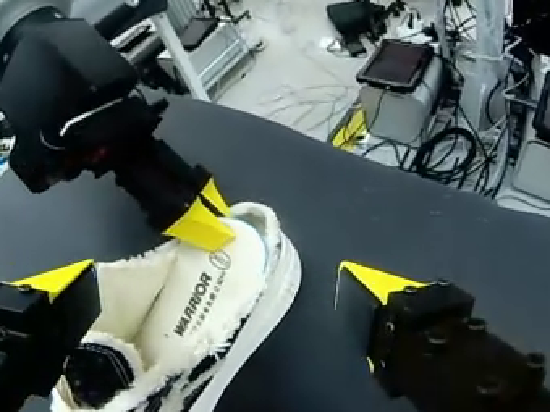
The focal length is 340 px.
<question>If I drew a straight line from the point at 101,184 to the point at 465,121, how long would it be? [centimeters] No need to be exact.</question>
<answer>Roughly 108 centimeters in a straight line.</answer>
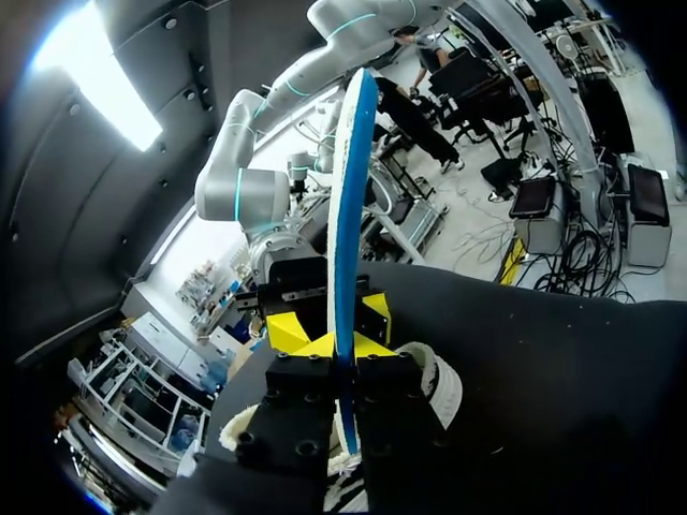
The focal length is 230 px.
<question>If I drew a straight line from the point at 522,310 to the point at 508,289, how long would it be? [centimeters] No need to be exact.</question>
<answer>Roughly 3 centimeters in a straight line.</answer>
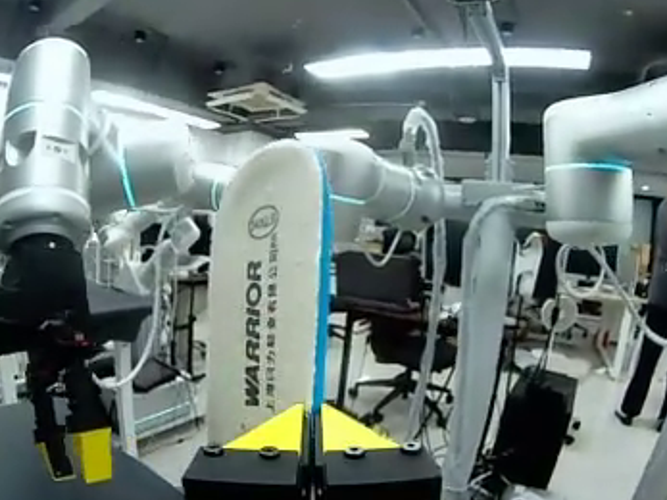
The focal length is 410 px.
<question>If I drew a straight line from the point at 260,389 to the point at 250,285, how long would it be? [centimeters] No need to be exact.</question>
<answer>Roughly 4 centimeters in a straight line.</answer>
